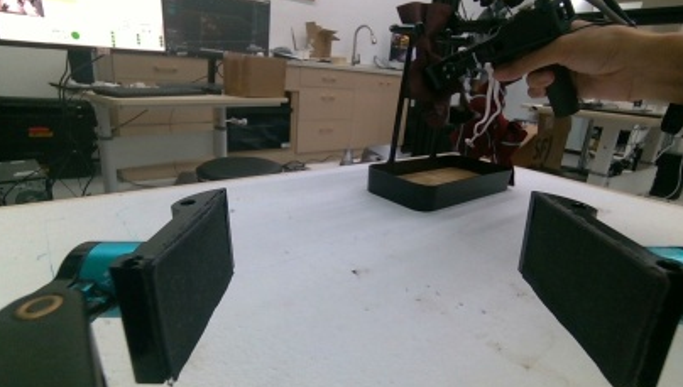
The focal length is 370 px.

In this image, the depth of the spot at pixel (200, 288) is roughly 0.3 feet.
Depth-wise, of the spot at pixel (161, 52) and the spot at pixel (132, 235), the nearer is the spot at pixel (132, 235).
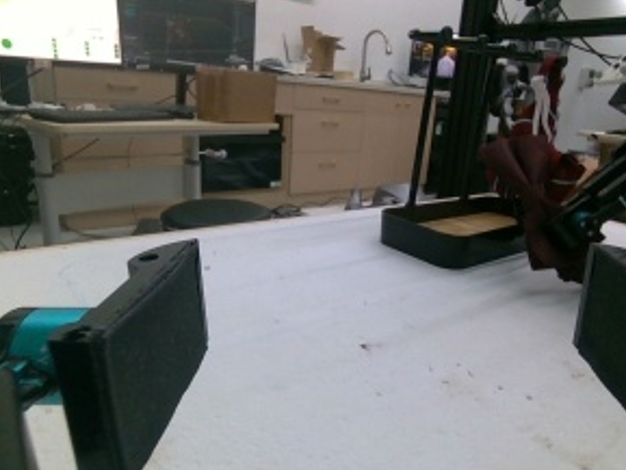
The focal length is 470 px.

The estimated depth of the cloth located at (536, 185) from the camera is 1.2 feet.
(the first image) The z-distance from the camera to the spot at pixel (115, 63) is 6.9 feet.
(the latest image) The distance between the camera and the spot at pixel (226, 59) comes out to 6.4 feet.
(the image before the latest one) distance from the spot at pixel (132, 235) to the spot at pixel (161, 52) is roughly 5.3 feet
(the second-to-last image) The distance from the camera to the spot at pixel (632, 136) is 7.3 feet.
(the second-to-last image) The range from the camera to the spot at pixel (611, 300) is 0.2 feet.
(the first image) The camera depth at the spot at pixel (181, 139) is 6.1 feet.
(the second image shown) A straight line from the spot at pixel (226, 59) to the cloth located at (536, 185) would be 6.0 feet long.
